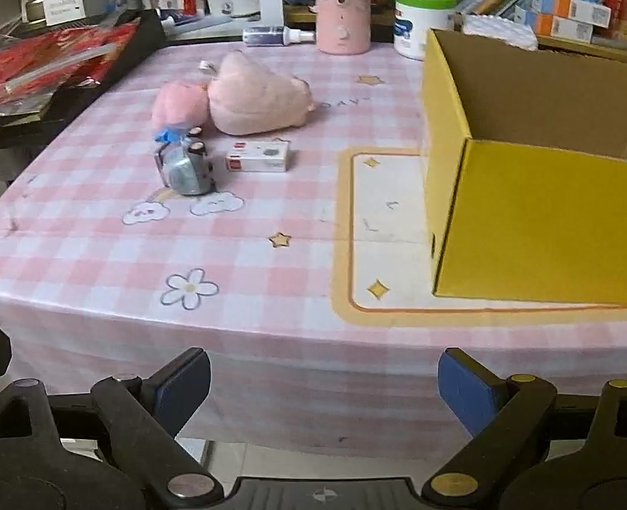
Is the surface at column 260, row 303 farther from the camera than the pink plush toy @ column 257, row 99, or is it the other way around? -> The pink plush toy @ column 257, row 99
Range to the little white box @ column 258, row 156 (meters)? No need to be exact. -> 0.40 meters
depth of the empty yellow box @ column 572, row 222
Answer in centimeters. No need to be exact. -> 23 centimeters
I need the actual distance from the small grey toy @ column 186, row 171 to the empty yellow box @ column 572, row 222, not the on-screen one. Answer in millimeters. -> 289 millimeters
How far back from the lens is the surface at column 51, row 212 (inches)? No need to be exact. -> 15 inches
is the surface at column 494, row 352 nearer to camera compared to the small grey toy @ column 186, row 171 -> Yes
